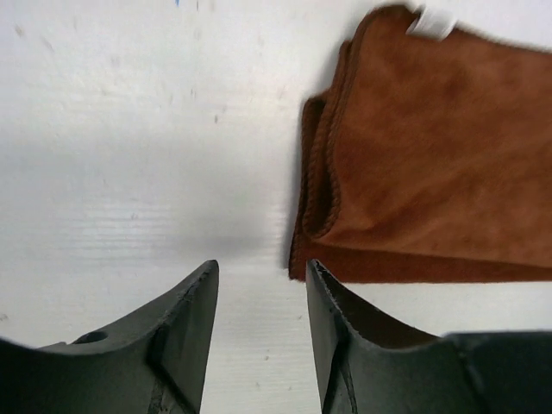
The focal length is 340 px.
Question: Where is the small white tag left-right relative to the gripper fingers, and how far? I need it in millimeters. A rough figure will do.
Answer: Right 97mm

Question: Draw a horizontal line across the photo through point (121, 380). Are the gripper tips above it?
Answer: Yes

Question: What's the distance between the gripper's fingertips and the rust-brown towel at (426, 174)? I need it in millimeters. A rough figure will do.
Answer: 131mm

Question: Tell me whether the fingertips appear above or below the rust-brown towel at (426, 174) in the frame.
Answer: Below

